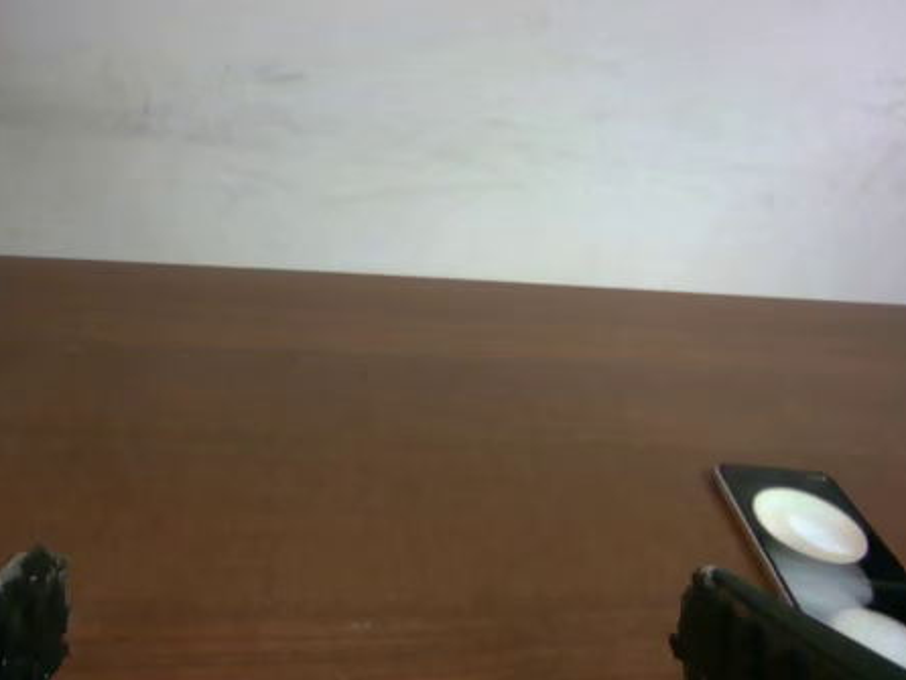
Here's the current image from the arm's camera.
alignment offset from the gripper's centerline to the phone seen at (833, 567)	Right by 230 millimeters / down by 167 millimeters
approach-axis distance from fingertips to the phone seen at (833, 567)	185 millimeters
